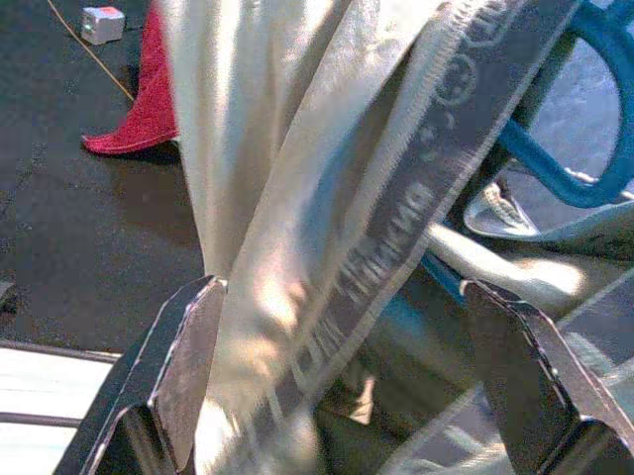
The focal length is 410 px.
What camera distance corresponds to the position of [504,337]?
8.8cm

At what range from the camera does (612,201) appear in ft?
0.382

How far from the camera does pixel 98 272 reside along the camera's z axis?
89.3cm

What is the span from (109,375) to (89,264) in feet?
3.115

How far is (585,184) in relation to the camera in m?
0.119

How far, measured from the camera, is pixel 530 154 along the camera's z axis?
5.07 inches

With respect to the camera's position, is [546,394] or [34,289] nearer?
[546,394]

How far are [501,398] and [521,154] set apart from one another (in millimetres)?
79

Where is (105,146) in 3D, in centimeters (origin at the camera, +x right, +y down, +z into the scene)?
(-58.0, -23.5, 109.4)

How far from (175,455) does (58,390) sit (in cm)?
82.0

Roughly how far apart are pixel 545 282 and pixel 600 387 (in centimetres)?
5.9

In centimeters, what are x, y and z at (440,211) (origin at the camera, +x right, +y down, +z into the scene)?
(3.9, -0.7, 13.2)

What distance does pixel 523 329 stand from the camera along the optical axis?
0.082m

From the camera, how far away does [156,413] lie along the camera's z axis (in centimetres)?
6.7

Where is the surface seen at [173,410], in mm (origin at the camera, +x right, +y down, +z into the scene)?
(-27, 32, 73)

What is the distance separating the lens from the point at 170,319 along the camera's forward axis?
0.083 metres

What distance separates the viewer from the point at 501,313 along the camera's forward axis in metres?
0.090

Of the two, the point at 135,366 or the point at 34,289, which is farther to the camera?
the point at 34,289
